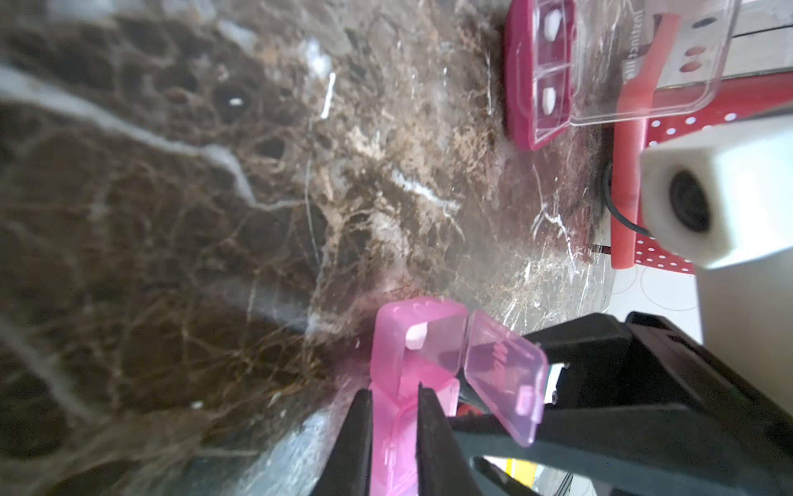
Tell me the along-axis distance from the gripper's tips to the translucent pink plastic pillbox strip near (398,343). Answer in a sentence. The axial distance from the jaws to the translucent pink plastic pillbox strip near (398,343) is 7 mm.
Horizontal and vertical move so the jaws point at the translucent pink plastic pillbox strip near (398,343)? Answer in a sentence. Getting the TCP in line with the translucent pink plastic pillbox strip near (398,343) takes 2 mm to the right and 20 mm up.
